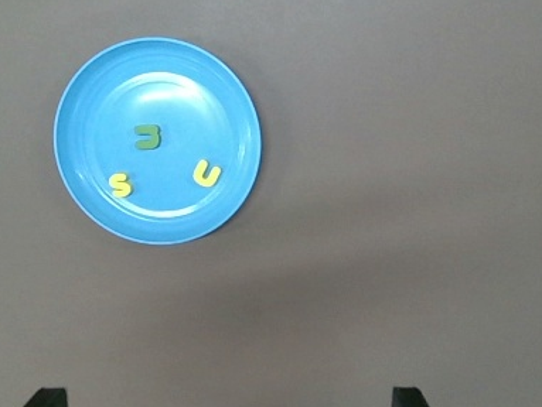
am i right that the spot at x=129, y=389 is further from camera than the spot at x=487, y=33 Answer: Yes.
